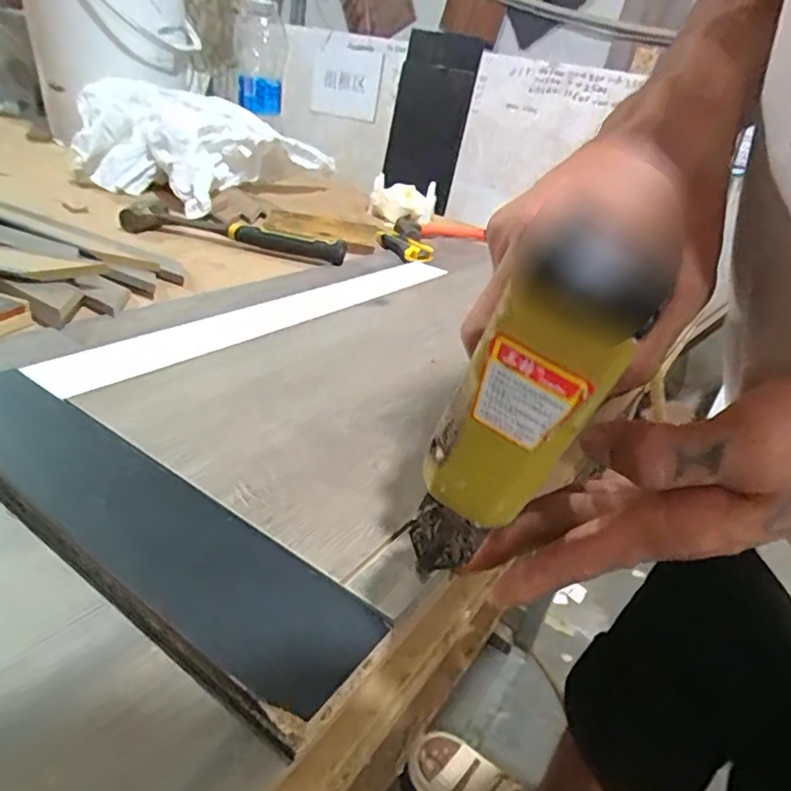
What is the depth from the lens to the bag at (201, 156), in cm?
94.4
